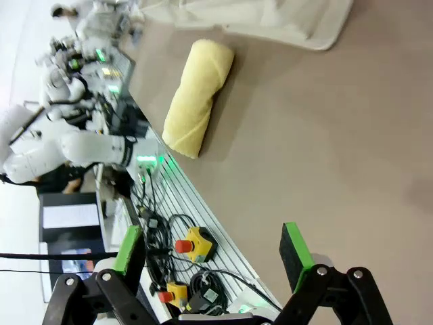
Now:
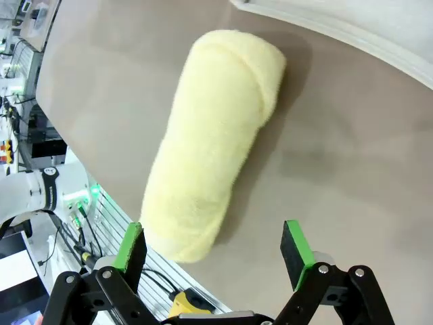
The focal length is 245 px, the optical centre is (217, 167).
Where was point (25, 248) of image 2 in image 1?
[96, 203]
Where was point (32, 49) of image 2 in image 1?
[129, 59]
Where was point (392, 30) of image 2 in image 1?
[282, 25]
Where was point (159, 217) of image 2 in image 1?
[170, 122]
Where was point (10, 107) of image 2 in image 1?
[105, 104]
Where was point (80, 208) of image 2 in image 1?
[148, 170]
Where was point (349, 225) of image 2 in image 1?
[256, 129]
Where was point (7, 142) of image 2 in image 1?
[99, 131]
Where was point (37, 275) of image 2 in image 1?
[99, 224]
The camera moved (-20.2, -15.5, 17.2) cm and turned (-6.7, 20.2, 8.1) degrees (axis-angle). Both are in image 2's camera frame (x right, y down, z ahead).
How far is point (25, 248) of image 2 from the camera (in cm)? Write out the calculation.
Match in image 1: (96, 203)
Lens distortion: too large to triangulate
Estimated depth ≈ 77.0 cm
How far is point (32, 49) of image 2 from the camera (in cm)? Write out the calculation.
Match in image 1: (129, 59)
Lens distortion: too large to triangulate
Estimated depth ≈ 118.5 cm
